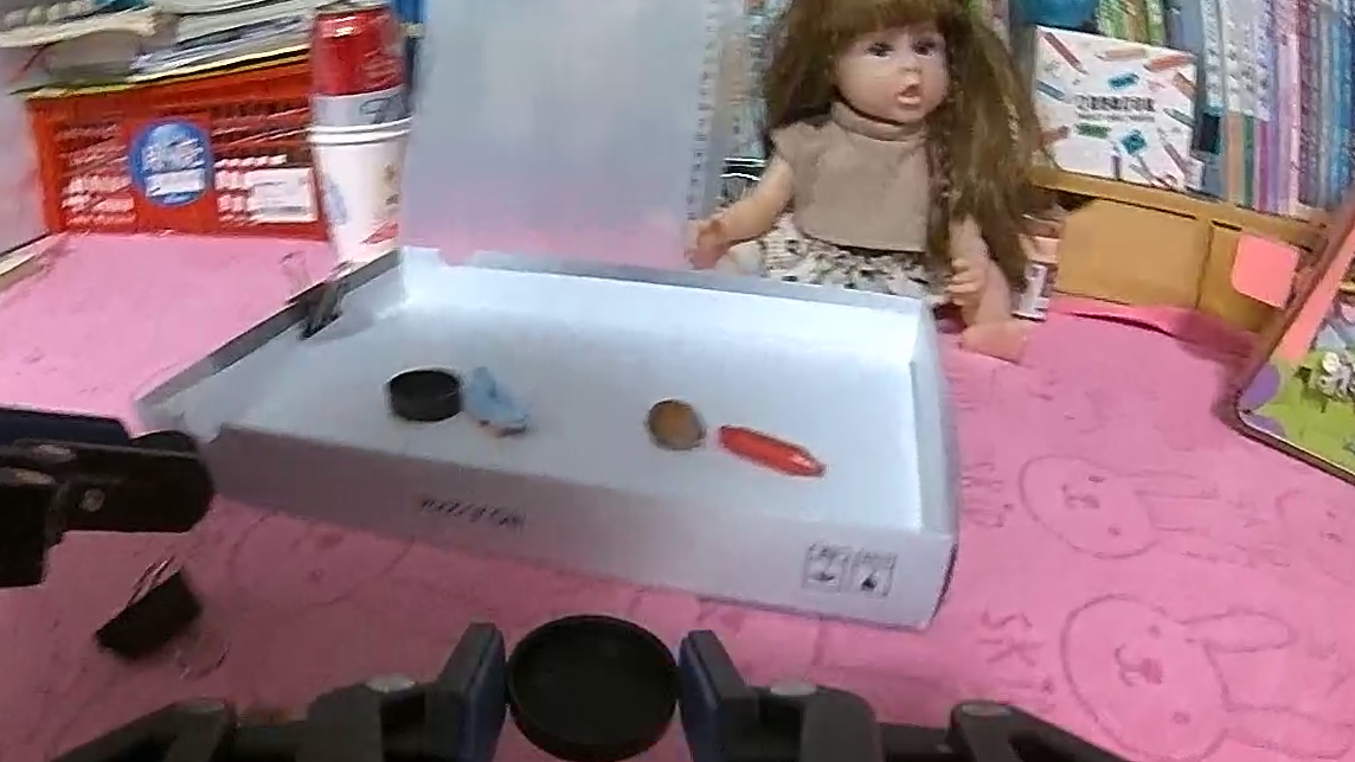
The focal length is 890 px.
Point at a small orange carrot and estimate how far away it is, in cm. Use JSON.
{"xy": [770, 452], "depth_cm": 33.8}
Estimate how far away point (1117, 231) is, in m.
0.509
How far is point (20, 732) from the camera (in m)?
0.208
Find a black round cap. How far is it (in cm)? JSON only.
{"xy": [424, 395], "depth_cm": 37.5}
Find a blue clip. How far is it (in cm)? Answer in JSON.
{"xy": [495, 398], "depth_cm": 37.0}
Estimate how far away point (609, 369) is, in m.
0.422
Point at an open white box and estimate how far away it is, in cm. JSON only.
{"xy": [939, 440], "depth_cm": 31.1}
